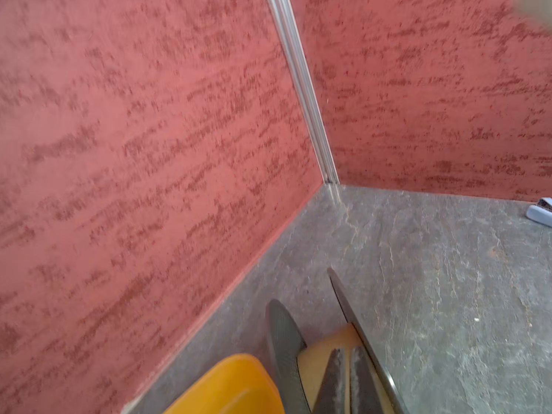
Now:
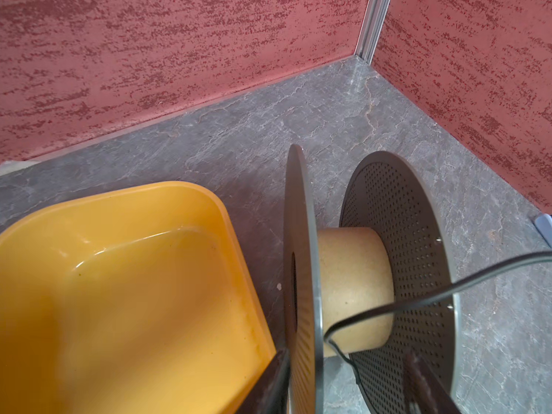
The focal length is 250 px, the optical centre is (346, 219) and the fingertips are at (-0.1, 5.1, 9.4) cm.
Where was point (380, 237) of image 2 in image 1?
[355, 329]
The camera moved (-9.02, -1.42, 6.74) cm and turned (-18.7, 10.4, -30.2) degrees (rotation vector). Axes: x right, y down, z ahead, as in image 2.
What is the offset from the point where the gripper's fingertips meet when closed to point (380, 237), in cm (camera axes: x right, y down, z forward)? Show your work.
Match in image 1: (355, 329)
Lens distortion: small
With the camera's turn undone = (355, 329) rotated by (18.7, -10.4, 30.2) degrees = (279, 225)
Parallax in x = 279 - 380 = -101 px
Pixels from centre = 279 - 346 = -67 px
Depth = (focal length * move right - pixels from centre * move ahead) / parallax = (250 * (-9.02) - (-67) * 6.74) / (-101) = (-2255 - (-451.58)) / (-101) = -1803.42 / (-101) = 17.9 cm
Right of the camera = (x - centre x) * depth / focal length = (380 - 346) * 17.9 / 250 = 2.4 cm
Down from the camera = (y - centre y) * depth / focal length = (237 - 219) * 17.9 / 250 = 1.3 cm
From the fingertips = (right, down, depth) - fingertips = (2.4, 1.3, 17.9) - (-0.1, 5.1, 9.4) = (2.5, -3.8, 8.5) cm
Between the fingers? no
